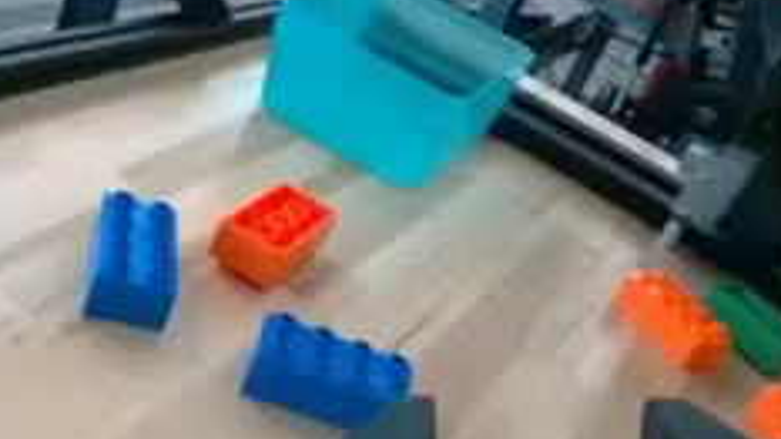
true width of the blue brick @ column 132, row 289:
3.1 cm
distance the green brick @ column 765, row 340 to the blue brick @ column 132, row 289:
37.4 cm
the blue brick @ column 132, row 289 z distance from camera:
41.1 cm
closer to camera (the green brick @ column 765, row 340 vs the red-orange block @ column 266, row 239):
the red-orange block
